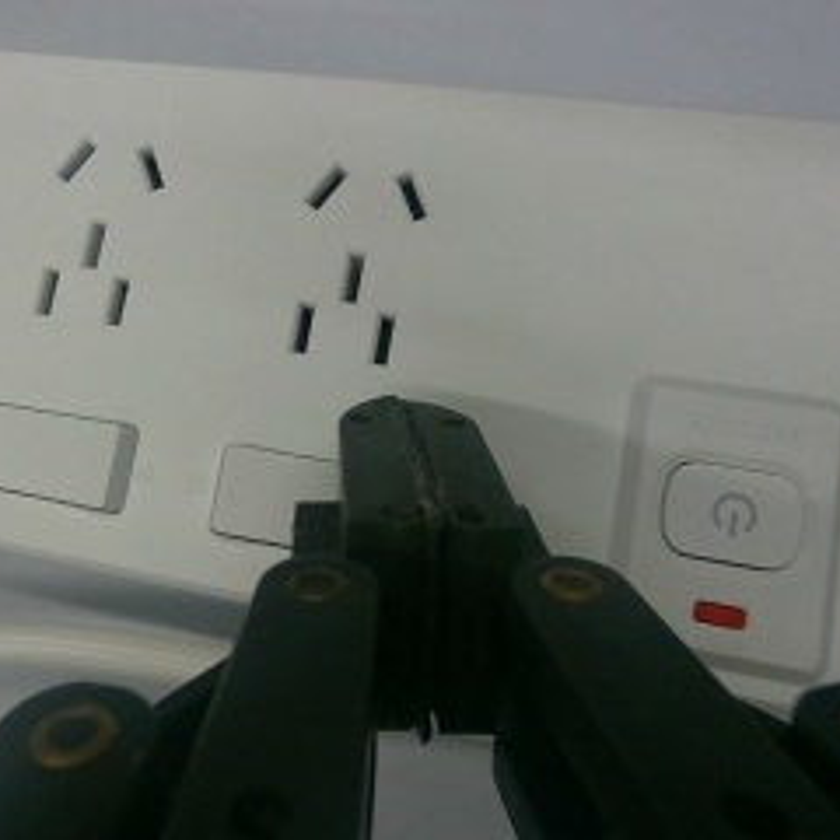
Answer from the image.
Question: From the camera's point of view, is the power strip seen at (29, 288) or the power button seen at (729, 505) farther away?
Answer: power strip

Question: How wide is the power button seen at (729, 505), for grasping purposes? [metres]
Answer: 0.019

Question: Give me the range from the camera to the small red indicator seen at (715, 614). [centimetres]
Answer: 10.2

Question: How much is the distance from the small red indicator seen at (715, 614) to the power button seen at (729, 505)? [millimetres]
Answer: 15

